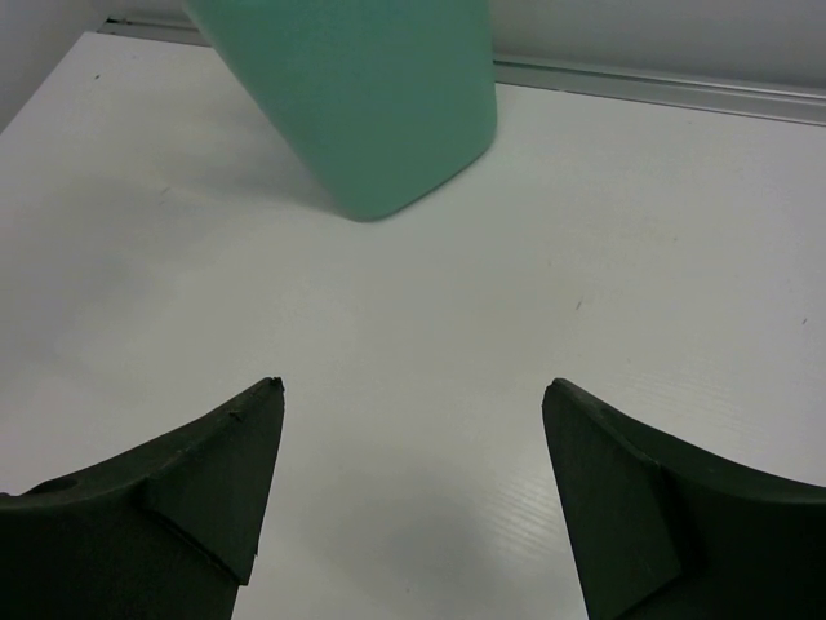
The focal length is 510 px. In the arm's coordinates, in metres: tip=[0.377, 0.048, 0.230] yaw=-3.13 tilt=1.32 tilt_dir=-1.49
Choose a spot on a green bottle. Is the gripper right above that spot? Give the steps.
Green bottle: pixel (374, 87)
Spot straight below the gripper: (504, 492)
Offset right in the image ~ -0.053 m
Offset up in the image ~ 0.250 m
Image right, in the arm's axes = (cos(yaw), sin(yaw)) = (cos(-3.13), sin(-3.13)) = (-1.000, -0.012)
Image up, in the arm's axes = (-sin(yaw), cos(yaw)) = (0.012, -1.000)
Move = offset right * image right + offset up * image up = -0.053 * (-1.000, -0.012) + 0.250 * (0.012, -1.000) = (0.056, -0.249) m
Goal = tip + move = (0.377, 0.048) + (0.056, -0.249) = (0.433, -0.201) m
Length of the move = sqrt(0.056**2 + (-0.249)**2) = 0.255 m
Lined up (within 0.02 m)? 0.255 >= 0.02, so no
